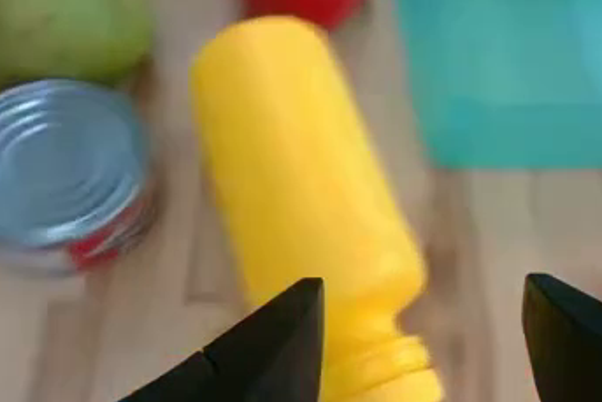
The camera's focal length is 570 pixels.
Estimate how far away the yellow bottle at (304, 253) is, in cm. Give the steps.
True span ≈ 6.8 cm
Opposite edges: (243, 280), (399, 213)
Span in the image = √((399 - 243)² + (280 - 213)²) = 170 px
Depth = focal length · true span / span in the image = 570 · 6.8 / 170 = 22.8 cm
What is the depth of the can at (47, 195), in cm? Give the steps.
True span ≈ 8.5 cm
Opposite edges: (36, 83), (55, 272)
Span in the image = √((55 - 36)² + (272 - 83)²) = 190 px
Depth = focal length · true span / span in the image = 570 · 8.5 / 190 = 25.5 cm
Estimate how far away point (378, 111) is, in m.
0.328
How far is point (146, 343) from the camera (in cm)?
25.1
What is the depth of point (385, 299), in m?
0.215
